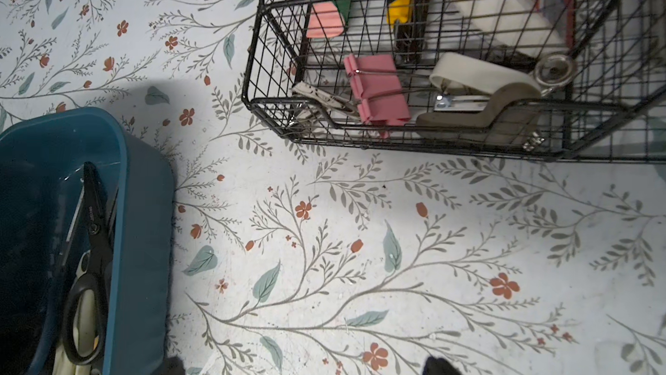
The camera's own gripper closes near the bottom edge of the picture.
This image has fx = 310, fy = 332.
Q1. Am I, at my fingertips, closer than 43 centimeters to the tub located at column 141, row 260?
A1. yes

Q2. Alignment to the pink binder clip located at column 378, row 87, two components please: lateral and vertical. Report lengths in centimeters. Just the number. Positive means left and up.
A2. -4.5, 5.6

Q3. How much does the wrist need to advance for the fingertips to be even with the pink binder clip located at column 378, row 87? Report lengths in centimeters. Just the number.
A3. 15.3

